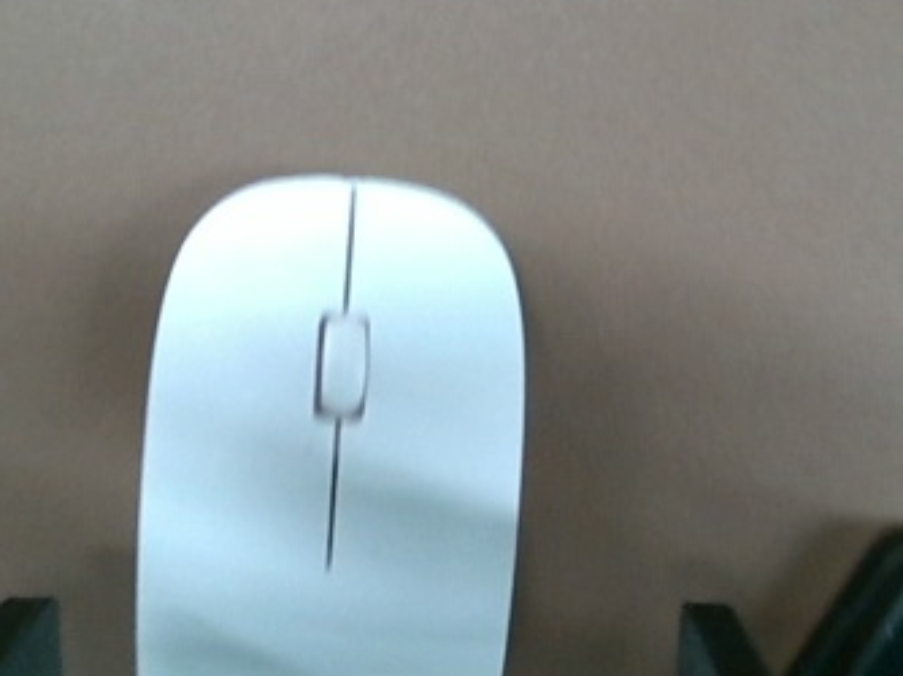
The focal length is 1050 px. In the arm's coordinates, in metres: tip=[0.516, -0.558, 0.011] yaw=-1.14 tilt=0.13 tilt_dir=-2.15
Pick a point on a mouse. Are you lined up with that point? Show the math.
Mouse: at (336, 531)
Spot straight below the gripper: (372, 617)
Offset right in the picture ≈ -0.004 m
Offset up in the picture ≈ 0.015 m
Picture right, in the arm's axes = (cos(yaw), sin(yaw)) = (cos(-1.14), sin(-1.14)) = (0.418, -0.909)
Picture up, in the arm's axes = (-sin(yaw), cos(yaw)) = (0.909, 0.418)
Move = offset right · picture right + offset up · picture up = -0.004 · (0.418, -0.909) + 0.015 · (0.909, 0.418) = (0.012, 0.010) m
Goal = tip + move = (0.516, -0.558) + (0.012, 0.010) = (0.528, -0.548) m
Length of the move = √(0.012² + 0.010²) = 0.016 m
Lined up (within 0.02 m)? 0.016 < 0.02, so yes
